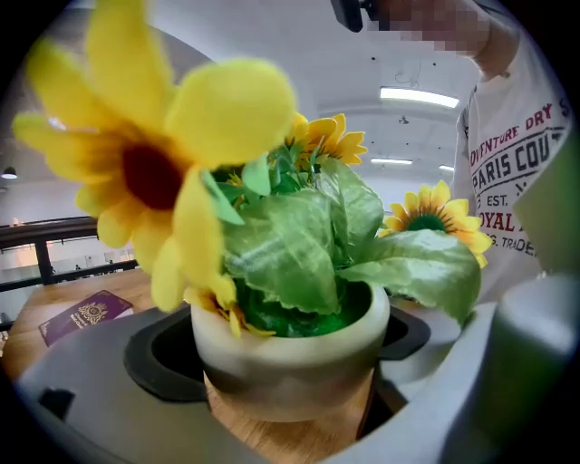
Along the camera's viewing axis, the spot at <308, 117> is 204 cm out.
Measured from the camera, the spot at <372, 137> is 292 cm away.
The scene depth at the spot at <387, 149> is 324 cm.
The estimated depth of the spot at <376, 144> from the camera is 316 cm.
In camera coordinates, the spot at <409, 175> has a depth of 365 cm.
The estimated depth of the spot at <392, 133> from the camera is 255 cm.
